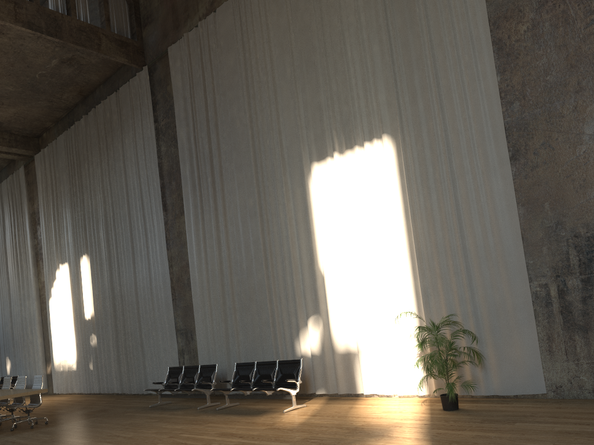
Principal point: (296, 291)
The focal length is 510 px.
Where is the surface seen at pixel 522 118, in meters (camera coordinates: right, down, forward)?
(3.20, -2.46, 7.24)

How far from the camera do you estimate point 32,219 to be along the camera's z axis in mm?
19245

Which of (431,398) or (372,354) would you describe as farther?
(372,354)

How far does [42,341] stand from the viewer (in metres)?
18.8

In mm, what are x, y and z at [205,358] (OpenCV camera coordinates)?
(-2167, 1581, 12016)

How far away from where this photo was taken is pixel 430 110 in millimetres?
7994

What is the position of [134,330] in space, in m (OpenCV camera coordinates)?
(-4.51, 1.09, 14.13)

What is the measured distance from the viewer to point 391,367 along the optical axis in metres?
8.67

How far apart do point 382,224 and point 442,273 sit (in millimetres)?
1400

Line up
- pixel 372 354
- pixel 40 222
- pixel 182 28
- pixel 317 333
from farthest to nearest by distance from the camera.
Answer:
pixel 40 222 → pixel 182 28 → pixel 317 333 → pixel 372 354

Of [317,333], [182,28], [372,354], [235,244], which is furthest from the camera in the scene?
[182,28]

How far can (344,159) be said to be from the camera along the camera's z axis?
363 inches

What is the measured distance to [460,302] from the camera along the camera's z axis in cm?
773

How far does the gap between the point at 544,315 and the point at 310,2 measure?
7.06 m

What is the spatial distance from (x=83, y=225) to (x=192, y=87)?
21.0 ft

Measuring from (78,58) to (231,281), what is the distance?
8056mm

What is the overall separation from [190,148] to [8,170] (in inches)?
496

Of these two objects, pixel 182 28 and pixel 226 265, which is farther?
pixel 182 28

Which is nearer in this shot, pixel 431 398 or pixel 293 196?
pixel 431 398

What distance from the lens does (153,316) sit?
530 inches

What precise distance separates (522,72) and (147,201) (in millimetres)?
9610

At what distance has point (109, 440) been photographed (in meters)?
7.89

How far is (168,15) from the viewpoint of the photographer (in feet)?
42.5
